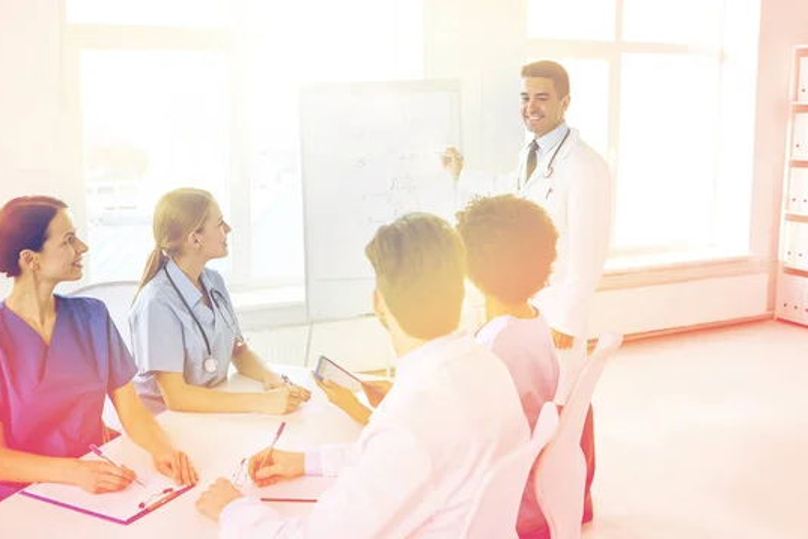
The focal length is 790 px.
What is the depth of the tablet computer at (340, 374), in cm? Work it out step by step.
Edges: (317, 361), (363, 391)
Physical size ≈ 14.1 cm
Size in the image = sqrt((363 - 317)^2 + (391 - 361)^2) = 55 px
Distance from the camera = focal length * physical size / size in the image = 790 * 14.1 / 55 = 202.5 cm
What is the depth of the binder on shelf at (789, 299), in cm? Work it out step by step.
Edges: (795, 274), (792, 323)
Physical size ≈ 35.1 cm
Size in the image = sqrt((795 - 792)^2 + (323 - 274)^2) = 49 px
Distance from the camera = focal length * physical size / size in the image = 790 * 35.1 / 49 = 565.9 cm
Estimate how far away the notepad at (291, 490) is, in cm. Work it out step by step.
Edges: (238, 484), (331, 484)
Physical size ≈ 17.8 cm
Size in the image = 331 - 238 = 93 px
Distance from the camera = focal length * physical size / size in the image = 790 * 17.8 / 93 = 151.2 cm
